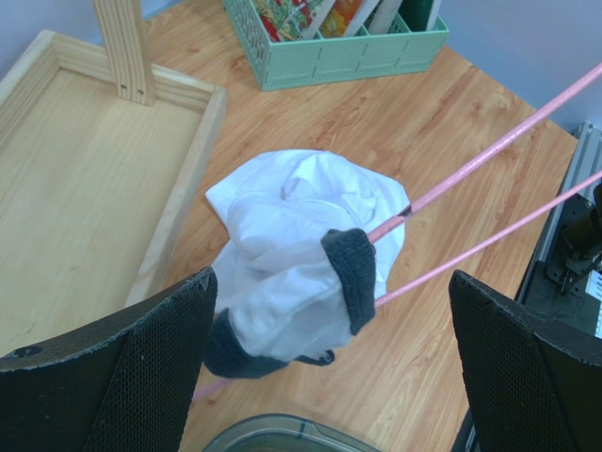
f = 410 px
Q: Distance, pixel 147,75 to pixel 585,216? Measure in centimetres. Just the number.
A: 66.0
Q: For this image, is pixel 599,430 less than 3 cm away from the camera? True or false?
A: False
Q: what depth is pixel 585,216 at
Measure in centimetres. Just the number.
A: 59.0
